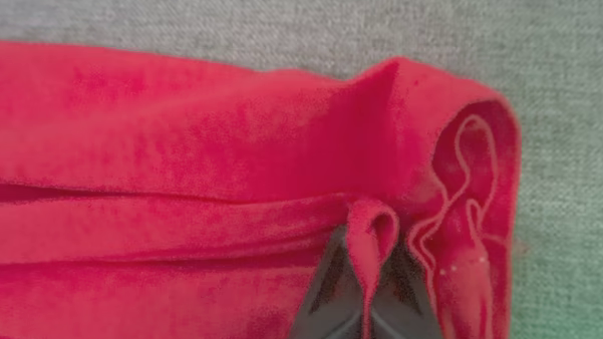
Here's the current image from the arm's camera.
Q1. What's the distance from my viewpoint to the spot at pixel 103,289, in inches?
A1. Approx. 3.9 in.

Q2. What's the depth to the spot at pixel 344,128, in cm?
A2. Approx. 9.2 cm.

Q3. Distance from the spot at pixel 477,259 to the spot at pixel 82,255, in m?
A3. Approx. 0.075 m.

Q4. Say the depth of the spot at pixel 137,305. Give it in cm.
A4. Approx. 9.8 cm.

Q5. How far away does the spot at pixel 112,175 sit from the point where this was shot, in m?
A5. Approx. 0.101 m.

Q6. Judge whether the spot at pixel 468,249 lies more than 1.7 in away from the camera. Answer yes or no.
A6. Yes.

